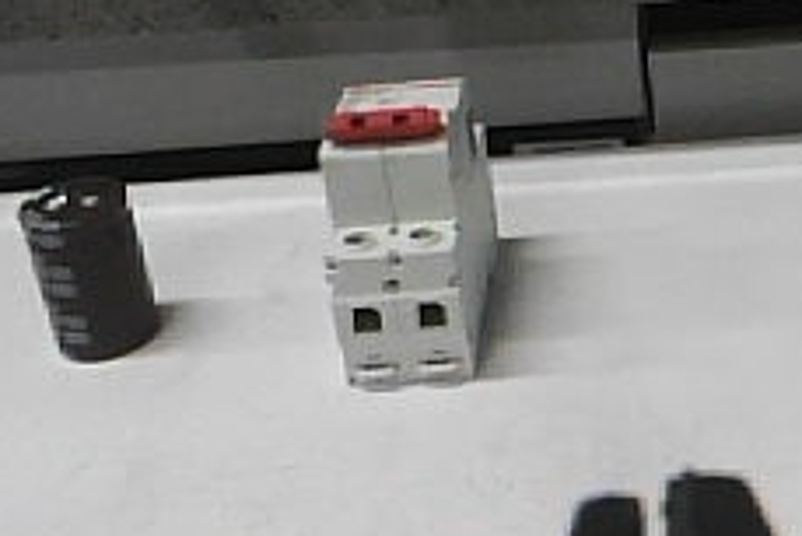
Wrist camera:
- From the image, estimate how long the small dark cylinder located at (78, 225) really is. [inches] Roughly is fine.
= 2
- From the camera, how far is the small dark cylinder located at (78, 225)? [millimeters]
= 481
